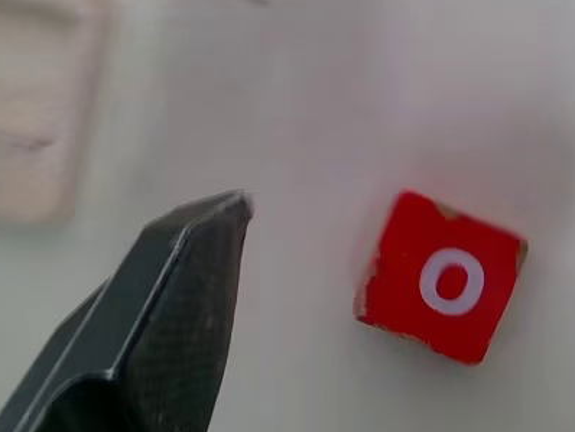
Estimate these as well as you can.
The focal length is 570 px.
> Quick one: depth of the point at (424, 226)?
11.7 centimeters
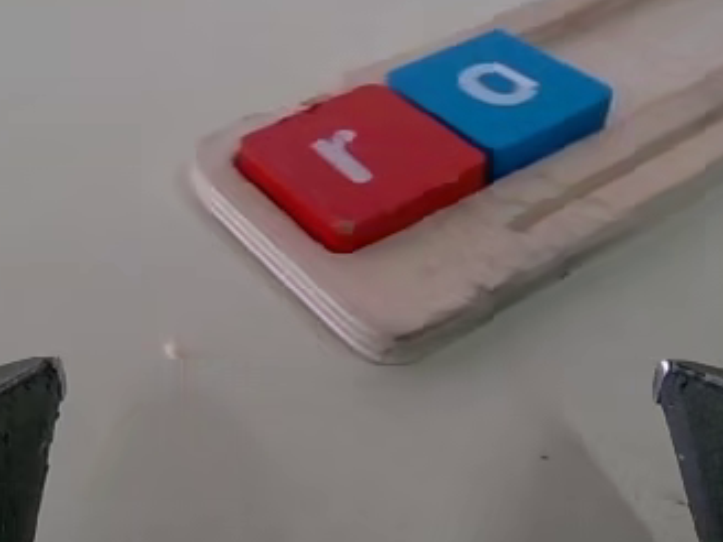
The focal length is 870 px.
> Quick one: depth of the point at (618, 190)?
15.4 centimeters
